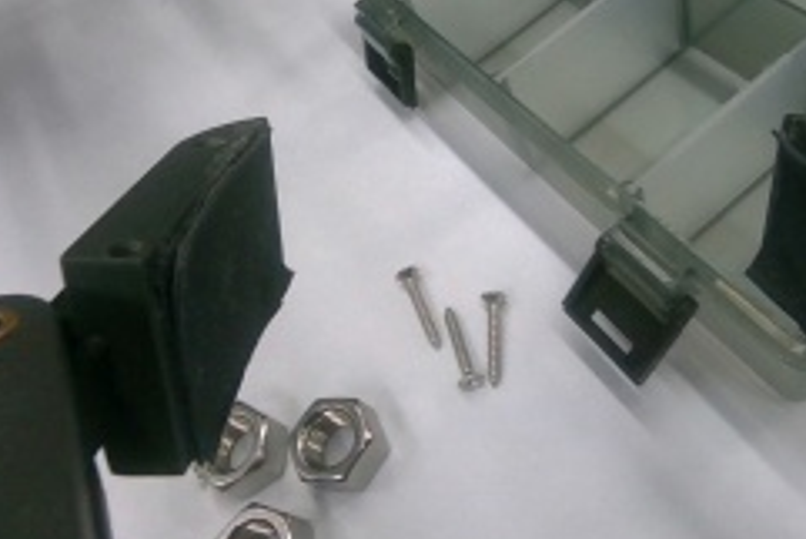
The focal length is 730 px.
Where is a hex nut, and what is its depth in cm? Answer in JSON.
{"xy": [336, 470], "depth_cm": 17.0}
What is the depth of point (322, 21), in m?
0.285
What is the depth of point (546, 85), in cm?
19.6
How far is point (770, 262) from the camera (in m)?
0.099
